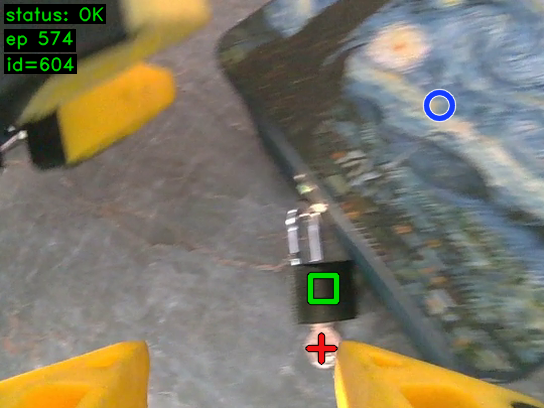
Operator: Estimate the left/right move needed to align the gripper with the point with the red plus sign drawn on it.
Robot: 3.9 cm right
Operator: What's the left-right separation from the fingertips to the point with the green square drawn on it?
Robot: 3.8 cm right
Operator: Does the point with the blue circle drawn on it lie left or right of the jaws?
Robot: right
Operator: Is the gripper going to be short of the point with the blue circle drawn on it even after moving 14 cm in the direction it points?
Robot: no
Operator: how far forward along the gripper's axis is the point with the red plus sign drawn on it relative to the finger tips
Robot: 7.7 cm
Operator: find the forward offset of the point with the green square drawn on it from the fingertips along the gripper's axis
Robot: 8.2 cm
